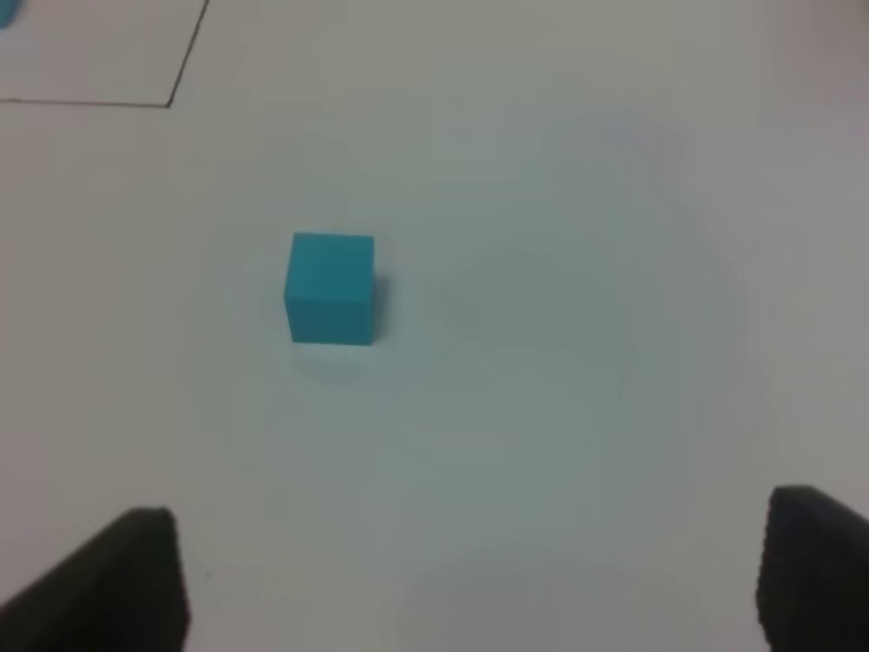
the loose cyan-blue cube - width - 0.041 m
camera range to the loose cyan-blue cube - 0.392 m
